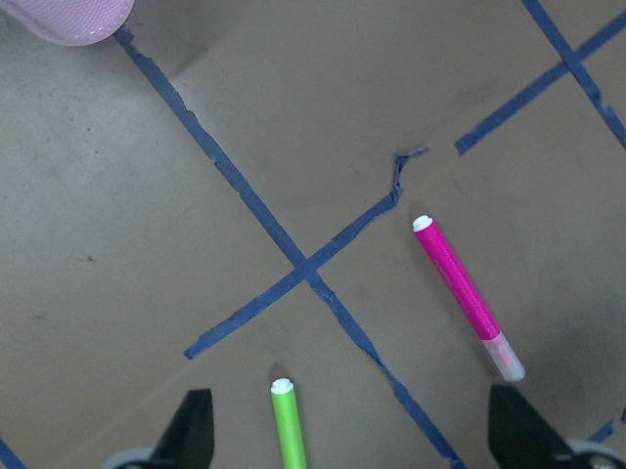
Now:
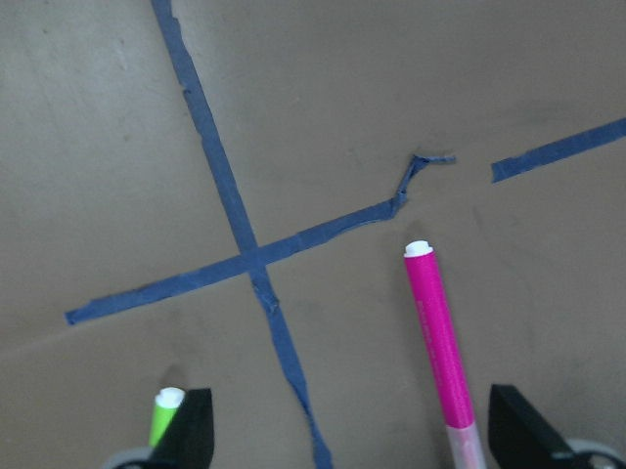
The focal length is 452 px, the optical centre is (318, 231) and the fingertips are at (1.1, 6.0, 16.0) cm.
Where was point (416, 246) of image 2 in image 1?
[420, 221]
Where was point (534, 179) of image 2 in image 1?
[488, 143]
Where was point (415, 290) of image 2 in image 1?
[429, 253]
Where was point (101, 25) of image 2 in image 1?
[137, 134]
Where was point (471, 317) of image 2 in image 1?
[475, 257]
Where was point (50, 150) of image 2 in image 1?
[132, 239]
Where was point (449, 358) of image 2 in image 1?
[469, 292]
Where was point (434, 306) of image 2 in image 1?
[446, 259]
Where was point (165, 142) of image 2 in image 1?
[214, 204]
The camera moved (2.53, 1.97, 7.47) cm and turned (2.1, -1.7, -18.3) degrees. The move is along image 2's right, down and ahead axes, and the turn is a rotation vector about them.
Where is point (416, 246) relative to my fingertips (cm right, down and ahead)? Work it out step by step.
Same point in image 1: (420, 221)
Lens distortion: small
Corrected for the turn = (420, 221) rotated by (-2.1, 1.7, 18.3) degrees = (429, 272)
Shift in y = 272 - 246 = 26 px
Pixels from centre = 272 - 231 = 41 px
Depth = (focal length * move down - pixels from centre * move ahead) / shift = (452 * 1.97 - 41 * 7.47) / 26 = (890.44 - 306.27) / 26 = 584.17 / 26 = 22.5 cm
Right of the camera = (x - centre x) * depth / focal length = (416 - 318) * 22.5 / 452 = 4.9 cm
Down from the camera = (y - centre y) * depth / focal length = (246 - 231) * 22.5 / 452 = 0.7 cm
From the fingertips = (right, down, depth) - fingertips = (4.9, 0.7, 22.5) - (1.1, 6.0, 16.0) = (3.8, -5.3, 6.5) cm
Between the fingers? no
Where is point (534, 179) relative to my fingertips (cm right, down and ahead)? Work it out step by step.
Same point in image 1: (488, 143)
Lens distortion: small
Corrected for the turn = (488, 143) rotated by (-2.1, 1.7, 18.3) degrees = (519, 219)
Shift in y = 219 - 179 = 40 px
Pixels from centre = 219 - 231 = -12 px
Depth = (focal length * move down - pixels from centre * move ahead) / shift = (452 * 1.97 - (-12) * 7.47) / 40 = (890.44 - (-89.64)) / 40 = 980.08 / 40 = 24.5 cm
Right of the camera = (x - centre x) * depth / focal length = (534 - 318) * 24.5 / 452 = 11.7 cm
Down from the camera = (y - centre y) * depth / focal length = (179 - 231) * 24.5 / 452 = -2.8 cm
From the fingertips = (right, down, depth) - fingertips = (11.7, -2.8, 24.5) - (1.1, 6.0, 16.0) = (10.6, -8.8, 8.5) cm
Between the fingers? no
